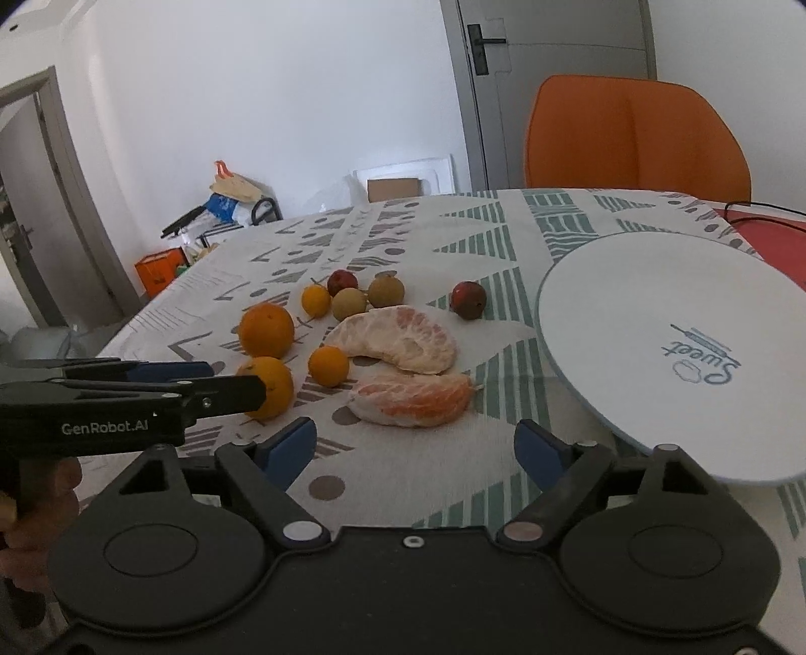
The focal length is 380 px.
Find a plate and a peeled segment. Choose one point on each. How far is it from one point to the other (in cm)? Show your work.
Plate: pixel (675, 347), depth ≈ 18.6 cm
Peeled segment: pixel (412, 398), depth ≈ 18.2 cm
Offset in the image plane ≈ 15.8 cm
Depth offset = 18.6 - 18.2 = 0.4 cm
Total distance = √(offset in the image plane² + depth offset²) = √(15.8² + 0.4²) = 15.8 cm
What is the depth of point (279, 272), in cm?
37.3
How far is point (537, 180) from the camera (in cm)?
57.2
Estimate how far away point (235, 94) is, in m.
1.445
